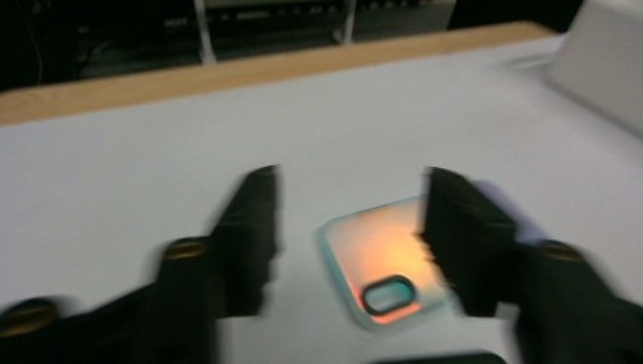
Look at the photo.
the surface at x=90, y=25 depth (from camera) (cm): 158.7
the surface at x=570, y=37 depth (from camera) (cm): 35.5
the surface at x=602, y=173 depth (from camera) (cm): 28.7
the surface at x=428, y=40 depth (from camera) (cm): 50.4
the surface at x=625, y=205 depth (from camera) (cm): 26.2
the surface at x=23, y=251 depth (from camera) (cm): 19.5
